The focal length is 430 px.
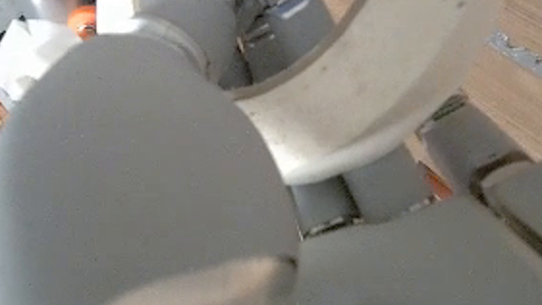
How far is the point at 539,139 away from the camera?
1.337 feet

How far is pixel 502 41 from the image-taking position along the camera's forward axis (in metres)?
0.36

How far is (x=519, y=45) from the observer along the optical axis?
13.66 inches

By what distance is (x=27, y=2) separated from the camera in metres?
0.26

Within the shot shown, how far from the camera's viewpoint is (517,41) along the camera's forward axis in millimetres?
346
